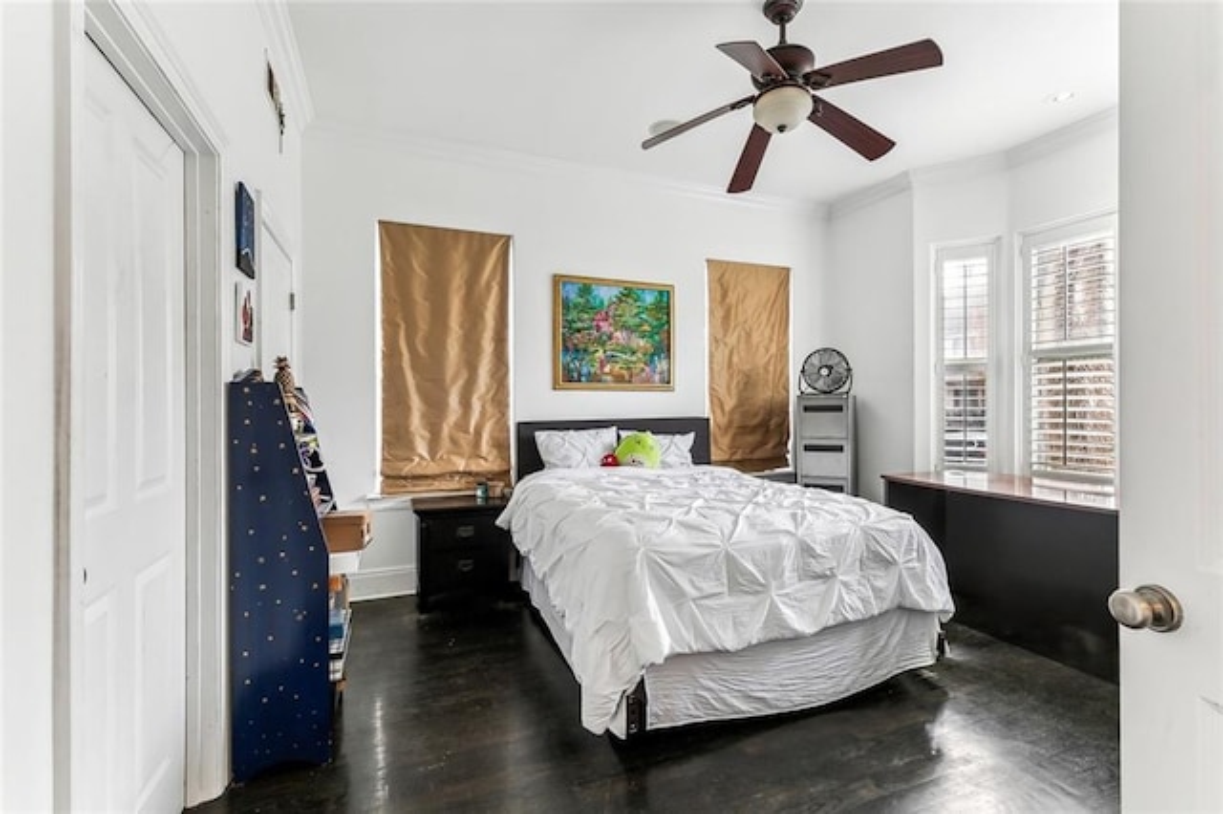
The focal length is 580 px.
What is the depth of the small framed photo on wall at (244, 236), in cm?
202.1
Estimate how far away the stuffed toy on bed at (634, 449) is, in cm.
403.9
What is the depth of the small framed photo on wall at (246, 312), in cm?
207.2
